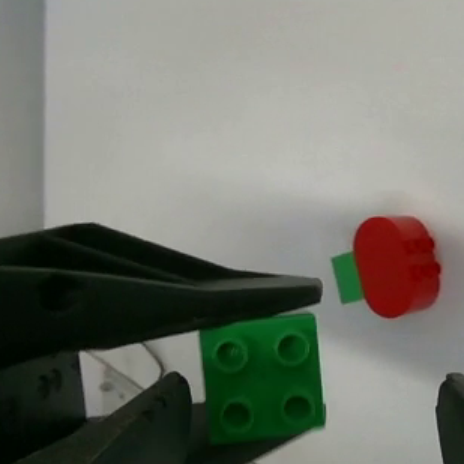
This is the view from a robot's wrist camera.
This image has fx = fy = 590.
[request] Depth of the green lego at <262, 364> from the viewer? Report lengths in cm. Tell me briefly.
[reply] Looking through the camera, the green lego at <262, 364> is about 15.1cm away.
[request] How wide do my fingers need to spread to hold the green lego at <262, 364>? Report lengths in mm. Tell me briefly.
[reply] The real-world width of the green lego at <262, 364> is close to 29mm.
